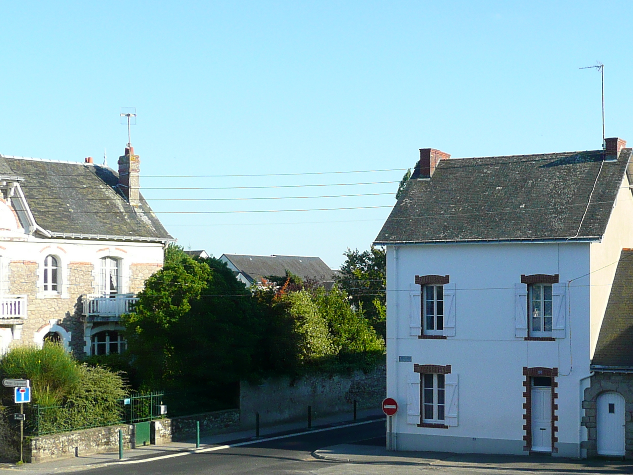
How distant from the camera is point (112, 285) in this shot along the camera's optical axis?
4176 cm

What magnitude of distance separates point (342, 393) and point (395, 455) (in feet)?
43.6

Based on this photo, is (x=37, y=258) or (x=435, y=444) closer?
(x=435, y=444)

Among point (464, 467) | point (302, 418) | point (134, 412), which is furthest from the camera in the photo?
point (302, 418)

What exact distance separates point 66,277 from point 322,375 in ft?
37.7

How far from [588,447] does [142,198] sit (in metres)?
25.4

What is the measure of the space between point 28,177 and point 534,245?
76.5ft

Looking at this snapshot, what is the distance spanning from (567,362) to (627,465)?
360cm

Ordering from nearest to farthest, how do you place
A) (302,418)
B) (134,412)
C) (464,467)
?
(464,467)
(134,412)
(302,418)

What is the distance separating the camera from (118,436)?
33.3 m

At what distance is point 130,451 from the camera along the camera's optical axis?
33.2 m

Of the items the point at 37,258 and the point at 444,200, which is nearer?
the point at 444,200

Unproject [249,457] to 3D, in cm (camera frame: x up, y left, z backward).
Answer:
(-714, 213, -3064)

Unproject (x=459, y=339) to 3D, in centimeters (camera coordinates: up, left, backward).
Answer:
(-329, -462, -2972)

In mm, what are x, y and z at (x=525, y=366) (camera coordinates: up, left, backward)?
(-4021, -6496, -28320)

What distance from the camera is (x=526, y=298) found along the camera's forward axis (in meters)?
28.6

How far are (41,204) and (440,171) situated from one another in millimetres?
17476

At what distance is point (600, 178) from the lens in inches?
1148

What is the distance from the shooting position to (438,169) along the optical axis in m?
33.1

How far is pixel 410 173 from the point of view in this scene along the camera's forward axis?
5713 cm

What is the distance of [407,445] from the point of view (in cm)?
3073

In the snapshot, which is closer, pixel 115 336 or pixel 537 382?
pixel 537 382

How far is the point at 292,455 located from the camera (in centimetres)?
3061
